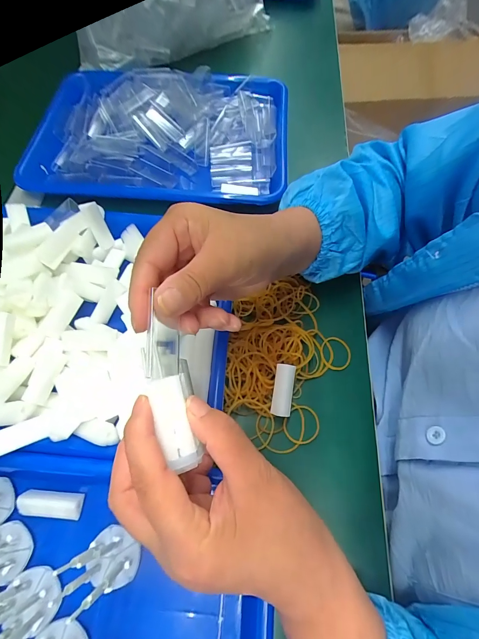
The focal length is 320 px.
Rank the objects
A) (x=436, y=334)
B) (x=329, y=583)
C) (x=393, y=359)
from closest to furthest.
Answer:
(x=329, y=583) < (x=436, y=334) < (x=393, y=359)

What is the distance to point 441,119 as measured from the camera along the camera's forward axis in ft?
0.953

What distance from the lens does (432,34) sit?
892mm

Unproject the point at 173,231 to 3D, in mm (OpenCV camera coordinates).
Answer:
(-41, -55, 200)

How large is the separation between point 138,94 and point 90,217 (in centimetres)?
24.2

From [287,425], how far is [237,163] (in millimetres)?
332

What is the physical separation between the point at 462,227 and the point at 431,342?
0.270ft

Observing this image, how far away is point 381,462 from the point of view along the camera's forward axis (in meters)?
0.283

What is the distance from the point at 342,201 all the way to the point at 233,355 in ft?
0.526

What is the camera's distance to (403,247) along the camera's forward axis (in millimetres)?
337

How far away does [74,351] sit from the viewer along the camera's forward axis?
292mm

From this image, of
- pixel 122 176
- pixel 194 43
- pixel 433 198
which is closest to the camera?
pixel 433 198

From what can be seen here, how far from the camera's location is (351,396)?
302 millimetres

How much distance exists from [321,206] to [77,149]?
0.343 m

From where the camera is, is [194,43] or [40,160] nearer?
[40,160]

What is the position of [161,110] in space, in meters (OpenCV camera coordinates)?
(-0.102, -0.273, 0.416)

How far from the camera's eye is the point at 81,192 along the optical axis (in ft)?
1.291

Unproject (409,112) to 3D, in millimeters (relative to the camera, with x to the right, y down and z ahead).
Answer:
(463, -562, 864)

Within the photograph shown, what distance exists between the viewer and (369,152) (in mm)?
322

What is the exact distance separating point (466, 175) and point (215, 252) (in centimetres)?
20.8

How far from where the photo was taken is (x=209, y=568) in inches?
5.81

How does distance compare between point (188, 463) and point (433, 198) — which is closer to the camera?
point (188, 463)

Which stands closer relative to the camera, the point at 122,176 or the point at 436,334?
the point at 436,334
